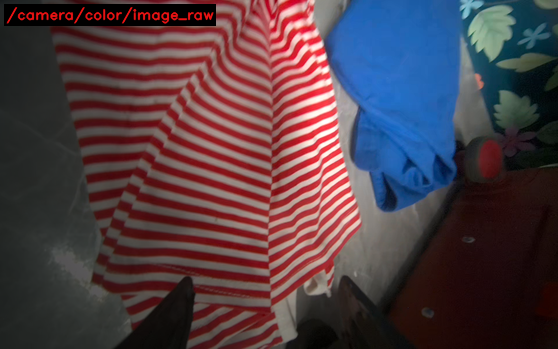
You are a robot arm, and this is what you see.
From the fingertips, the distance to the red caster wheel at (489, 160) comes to 32.0 cm.
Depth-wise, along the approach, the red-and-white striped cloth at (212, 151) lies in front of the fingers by 7.0 cm.
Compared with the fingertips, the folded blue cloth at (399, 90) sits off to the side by 14.7 cm right.
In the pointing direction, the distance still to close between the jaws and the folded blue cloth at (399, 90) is 16.9 cm.
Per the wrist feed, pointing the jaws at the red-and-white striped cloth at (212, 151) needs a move up.
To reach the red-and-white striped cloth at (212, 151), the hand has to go left.
